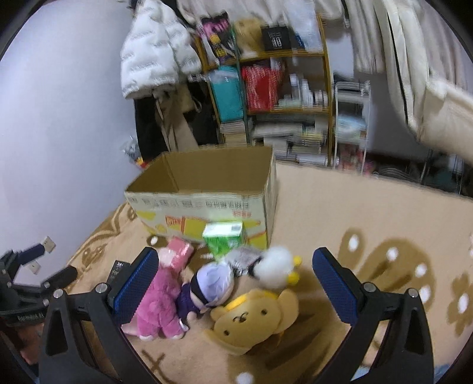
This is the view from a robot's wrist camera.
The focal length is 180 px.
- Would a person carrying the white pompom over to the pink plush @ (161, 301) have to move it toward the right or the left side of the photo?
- Left
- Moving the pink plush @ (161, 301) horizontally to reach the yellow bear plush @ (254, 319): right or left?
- Right
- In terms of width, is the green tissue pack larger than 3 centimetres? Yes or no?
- Yes
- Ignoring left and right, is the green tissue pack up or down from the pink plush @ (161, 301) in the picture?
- Up
